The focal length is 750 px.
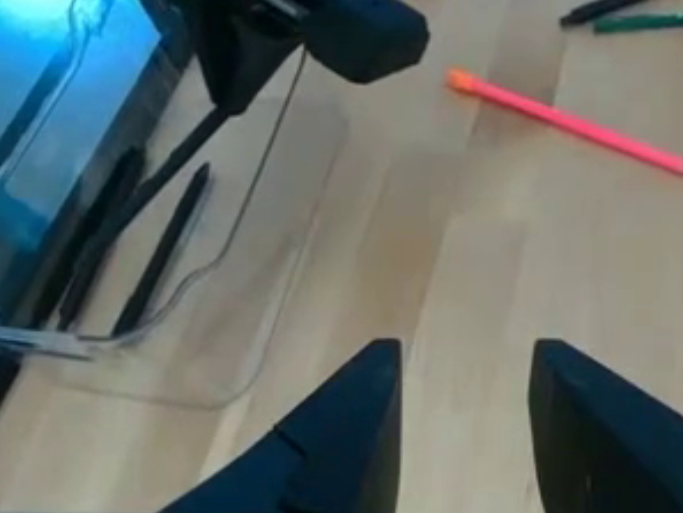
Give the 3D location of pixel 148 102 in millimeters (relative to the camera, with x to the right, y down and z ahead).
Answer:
(-143, -116, 571)

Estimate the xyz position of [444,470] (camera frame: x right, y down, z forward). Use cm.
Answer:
(5.1, 10.4, 36.1)

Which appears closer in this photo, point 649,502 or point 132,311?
point 649,502

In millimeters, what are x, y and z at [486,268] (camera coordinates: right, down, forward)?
(82, 6, 416)

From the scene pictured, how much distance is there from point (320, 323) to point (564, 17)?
0.27 meters

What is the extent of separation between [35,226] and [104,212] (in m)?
0.05

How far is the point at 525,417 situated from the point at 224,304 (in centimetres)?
19.2

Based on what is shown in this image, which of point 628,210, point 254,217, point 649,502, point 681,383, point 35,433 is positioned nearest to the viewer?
point 649,502

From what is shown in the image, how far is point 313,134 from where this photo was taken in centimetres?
51.5

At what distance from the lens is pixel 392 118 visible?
50.2 cm

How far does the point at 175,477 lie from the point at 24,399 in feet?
0.40

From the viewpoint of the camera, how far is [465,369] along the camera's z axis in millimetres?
386

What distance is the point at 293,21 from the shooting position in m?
0.37

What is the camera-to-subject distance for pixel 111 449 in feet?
1.39

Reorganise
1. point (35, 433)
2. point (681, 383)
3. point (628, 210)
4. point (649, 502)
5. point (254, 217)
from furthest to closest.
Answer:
point (254, 217) > point (35, 433) > point (628, 210) > point (681, 383) > point (649, 502)

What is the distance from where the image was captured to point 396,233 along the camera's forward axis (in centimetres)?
44.8

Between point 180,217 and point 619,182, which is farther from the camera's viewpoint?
point 180,217

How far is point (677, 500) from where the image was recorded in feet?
0.20

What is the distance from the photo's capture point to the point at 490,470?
35.4cm

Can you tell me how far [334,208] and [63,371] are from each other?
191mm

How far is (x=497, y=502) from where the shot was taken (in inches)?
13.57

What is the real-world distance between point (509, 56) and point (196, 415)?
0.31m

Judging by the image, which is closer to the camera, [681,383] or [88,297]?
[681,383]
